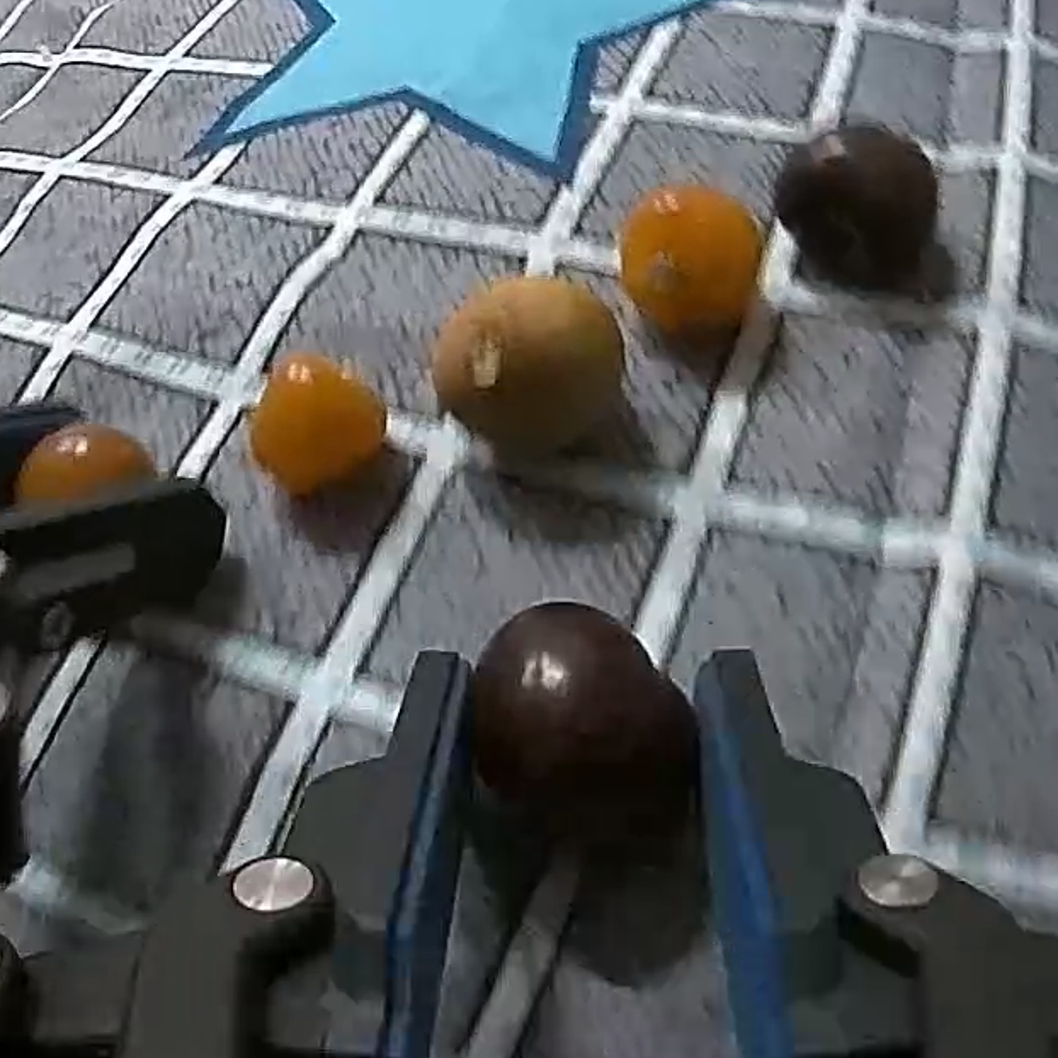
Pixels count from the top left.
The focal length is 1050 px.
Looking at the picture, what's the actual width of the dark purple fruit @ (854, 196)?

2.6 centimeters

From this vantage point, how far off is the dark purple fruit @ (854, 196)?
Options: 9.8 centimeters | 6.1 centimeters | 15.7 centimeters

15.7 centimeters

